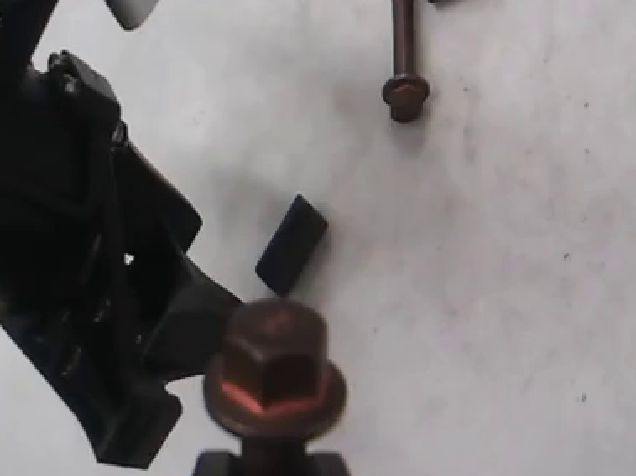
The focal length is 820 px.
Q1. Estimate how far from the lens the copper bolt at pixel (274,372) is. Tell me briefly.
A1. The distance between the lens and the copper bolt at pixel (274,372) is 0.096 meters.

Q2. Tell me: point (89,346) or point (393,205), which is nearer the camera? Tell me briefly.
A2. Of point (89,346) and point (393,205), the shallower in depth is point (89,346).

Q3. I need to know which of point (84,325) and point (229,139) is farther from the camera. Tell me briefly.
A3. In this photo, of point (84,325) and point (229,139), the more distant one is point (229,139).

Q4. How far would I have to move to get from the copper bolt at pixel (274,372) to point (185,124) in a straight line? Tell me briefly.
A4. Point (185,124) lies at a distance from the copper bolt at pixel (274,372) of about 0.299 meters.

